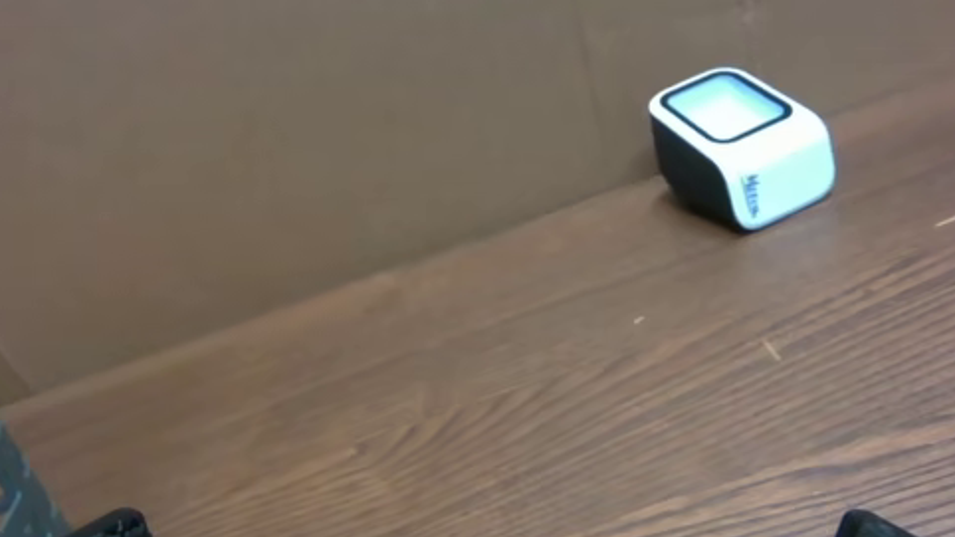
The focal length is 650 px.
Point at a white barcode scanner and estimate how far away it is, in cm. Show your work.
Position in the image: (743, 147)
Endpoints: (666, 179), (813, 115)
Size in the image = sqrt((813 - 666)^2 + (179 - 115)^2) = 160 px
True size ≈ 11.7 cm
Depth = focal length * true size / size in the image = 650 * 11.7 / 160 = 47.5 cm
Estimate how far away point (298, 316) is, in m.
0.614
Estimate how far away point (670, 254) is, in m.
0.487
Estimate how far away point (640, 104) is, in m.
0.597
